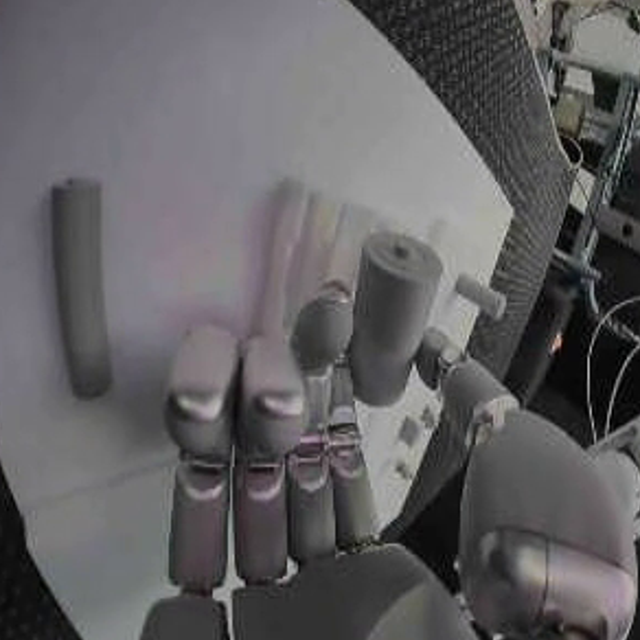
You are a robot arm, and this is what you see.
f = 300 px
Measured from the camera, point [139, 590] is twelve centimetres away.
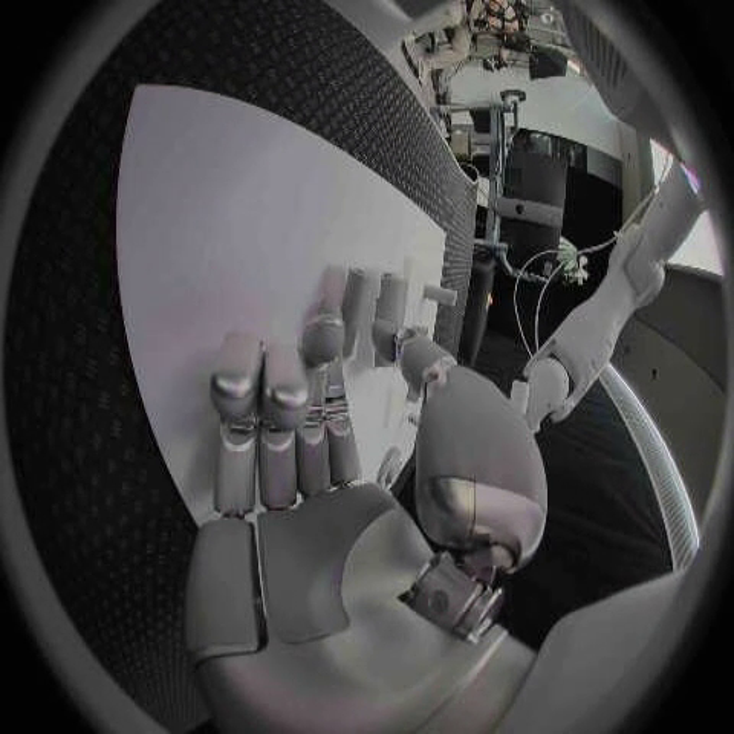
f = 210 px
Measured from the camera, the board at [199, 230] is six centimetres away.
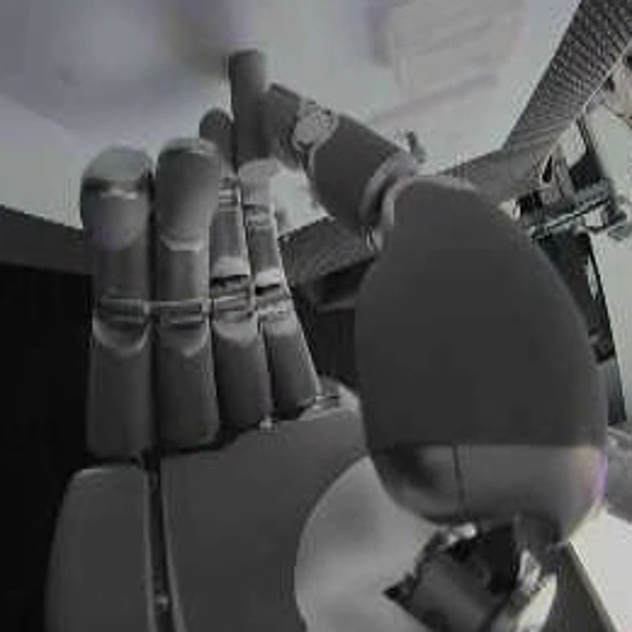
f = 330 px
Measured from the camera, point [188, 30] is nine centimetres away.
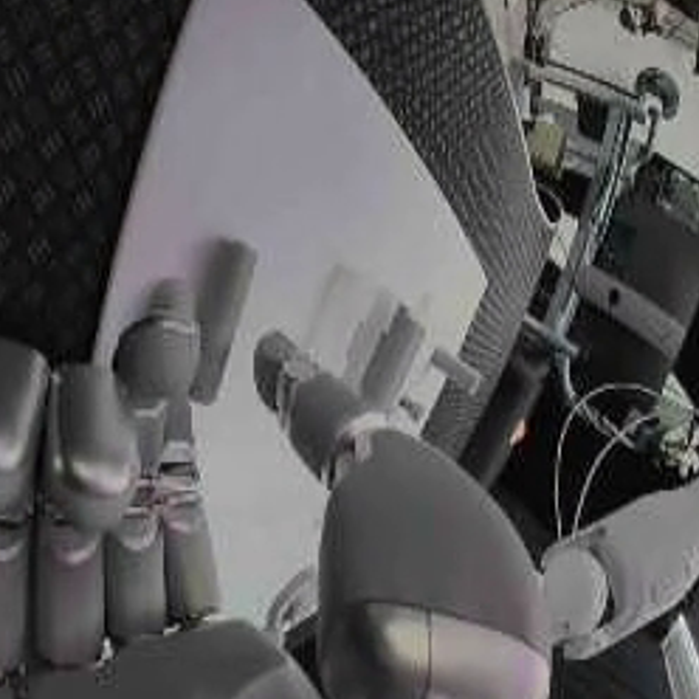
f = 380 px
Measured from the camera, the board at [260, 100] is twelve centimetres away.
